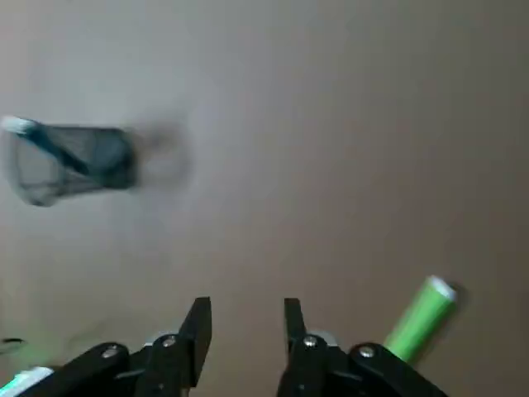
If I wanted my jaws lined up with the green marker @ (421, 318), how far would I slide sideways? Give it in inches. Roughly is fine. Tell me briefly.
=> Roughly 6 inches to the right.
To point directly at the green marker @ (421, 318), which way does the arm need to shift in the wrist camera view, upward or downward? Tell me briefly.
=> Needs to go down.
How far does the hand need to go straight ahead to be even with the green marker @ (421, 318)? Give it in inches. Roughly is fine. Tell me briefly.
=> About 5 inches.
